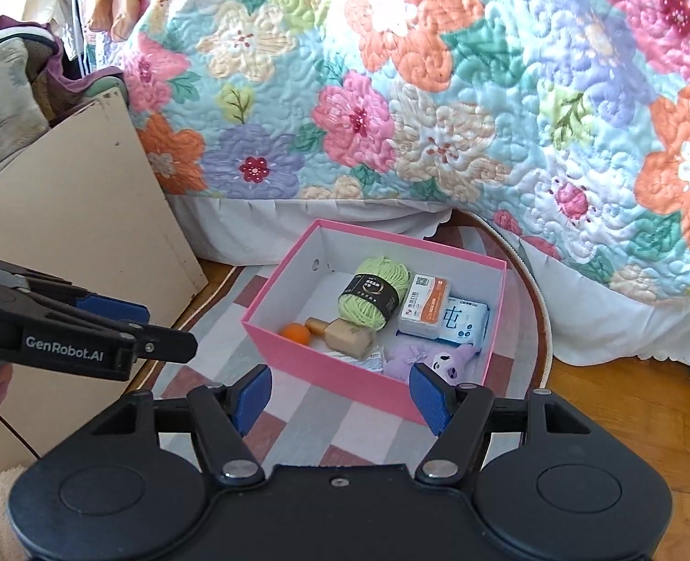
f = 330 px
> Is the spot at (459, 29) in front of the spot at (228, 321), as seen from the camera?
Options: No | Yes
Yes
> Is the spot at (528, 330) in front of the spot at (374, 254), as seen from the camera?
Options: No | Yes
Yes
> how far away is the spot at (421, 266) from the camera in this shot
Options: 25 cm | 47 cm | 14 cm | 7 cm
47 cm
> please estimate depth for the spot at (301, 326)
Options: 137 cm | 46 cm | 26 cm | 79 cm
46 cm
